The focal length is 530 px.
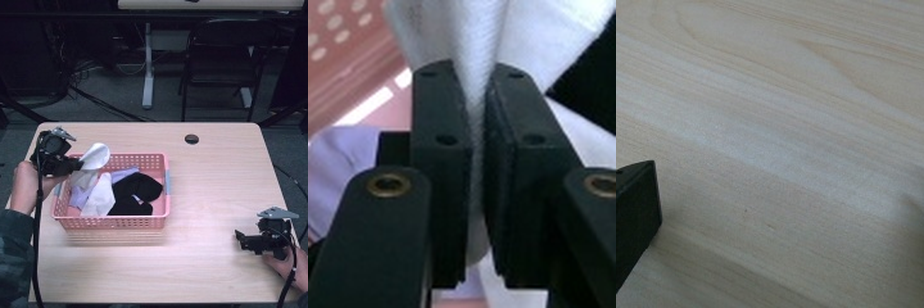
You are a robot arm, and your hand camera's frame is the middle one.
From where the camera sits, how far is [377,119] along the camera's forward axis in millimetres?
278

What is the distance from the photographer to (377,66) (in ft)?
0.926

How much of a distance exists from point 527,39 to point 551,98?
122 millimetres

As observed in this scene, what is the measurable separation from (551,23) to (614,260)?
83 millimetres

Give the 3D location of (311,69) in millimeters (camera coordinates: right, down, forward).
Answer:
(-79, -44, 269)

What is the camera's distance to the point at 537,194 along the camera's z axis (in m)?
0.085

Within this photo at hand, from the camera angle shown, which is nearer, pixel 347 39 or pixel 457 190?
pixel 457 190

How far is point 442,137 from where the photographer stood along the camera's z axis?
0.286 feet

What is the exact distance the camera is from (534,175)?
0.084 metres

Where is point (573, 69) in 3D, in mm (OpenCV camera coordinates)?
(53, -41, 251)

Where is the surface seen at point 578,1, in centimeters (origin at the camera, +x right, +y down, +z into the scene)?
(2.9, -3.8, 12.9)

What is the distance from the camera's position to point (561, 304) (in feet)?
0.274

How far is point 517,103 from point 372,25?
0.649 ft

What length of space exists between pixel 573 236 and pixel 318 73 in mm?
228

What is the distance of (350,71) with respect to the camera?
28.2cm

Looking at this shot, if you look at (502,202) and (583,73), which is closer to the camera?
(502,202)

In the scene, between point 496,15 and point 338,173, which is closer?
point 496,15

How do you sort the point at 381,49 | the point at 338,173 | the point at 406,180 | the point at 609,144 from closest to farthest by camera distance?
the point at 406,180
the point at 609,144
the point at 338,173
the point at 381,49

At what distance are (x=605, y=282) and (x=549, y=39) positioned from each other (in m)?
0.083

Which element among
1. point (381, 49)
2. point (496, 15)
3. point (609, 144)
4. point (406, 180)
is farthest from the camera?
point (381, 49)

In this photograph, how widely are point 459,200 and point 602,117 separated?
0.179 m

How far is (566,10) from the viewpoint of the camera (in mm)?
131

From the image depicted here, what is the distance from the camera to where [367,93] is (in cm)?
28.0
